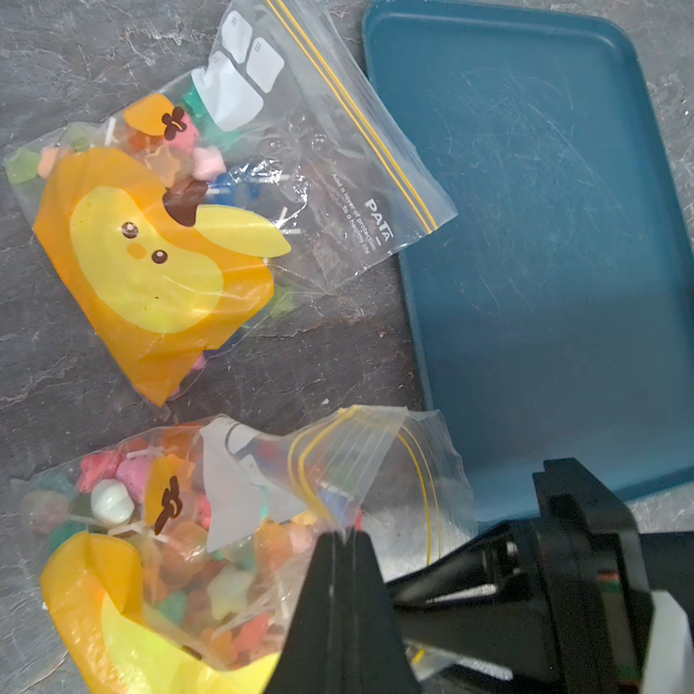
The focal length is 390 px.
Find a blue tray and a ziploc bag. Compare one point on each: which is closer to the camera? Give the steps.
Blue tray: at (571, 362), depth ≈ 29.5 cm
Ziploc bag: at (251, 184), depth ≈ 21.8 cm
Depths: 21.8 < 29.5
Closer to the camera: ziploc bag
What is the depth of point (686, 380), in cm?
31.9
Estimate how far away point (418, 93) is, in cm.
30.5
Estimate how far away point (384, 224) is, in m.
0.22
